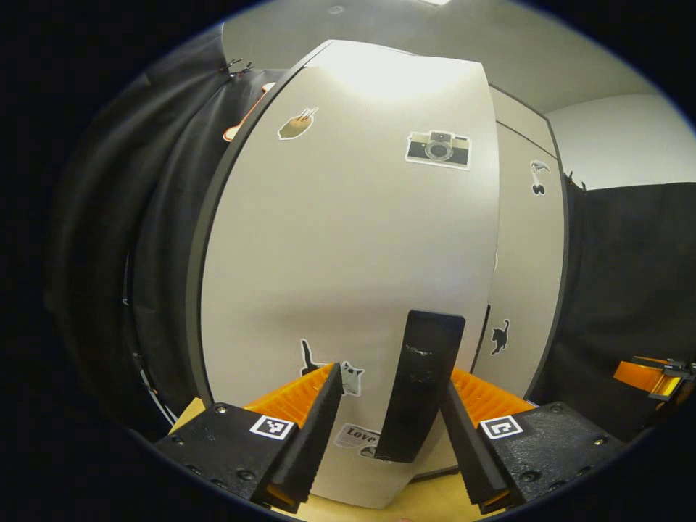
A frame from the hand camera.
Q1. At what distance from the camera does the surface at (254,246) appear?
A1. Approximately 17 centimeters.

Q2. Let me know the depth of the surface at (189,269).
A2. Approximately 17 centimeters.

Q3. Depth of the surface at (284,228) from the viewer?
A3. Approximately 16 centimeters.

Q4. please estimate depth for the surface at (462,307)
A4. Approximately 13 centimeters.

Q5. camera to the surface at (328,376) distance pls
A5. Approximately 12 centimeters.

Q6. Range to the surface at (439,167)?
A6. Approximately 15 centimeters.

